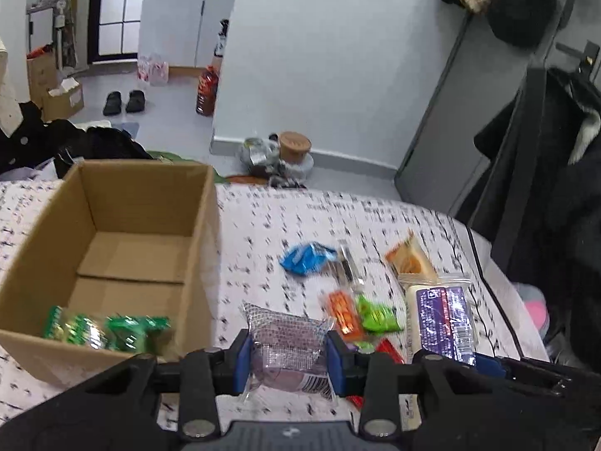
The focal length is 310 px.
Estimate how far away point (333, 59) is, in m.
1.044
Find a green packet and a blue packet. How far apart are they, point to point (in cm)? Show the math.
Green packet: at (379, 319), depth ≈ 28.4 cm
Blue packet: at (305, 258), depth ≈ 32.0 cm
Offset in the image plane ≈ 9.0 cm
Depth offset = 32.0 − 28.4 = 3.6 cm
Straight-line distance = √(offset in the image plane² + depth offset²) = √(9.0² + 3.6²) = 9.7 cm
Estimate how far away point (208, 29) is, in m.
1.736
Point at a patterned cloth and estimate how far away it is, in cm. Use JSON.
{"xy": [261, 221], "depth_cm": 37.8}
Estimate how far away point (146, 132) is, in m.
1.352
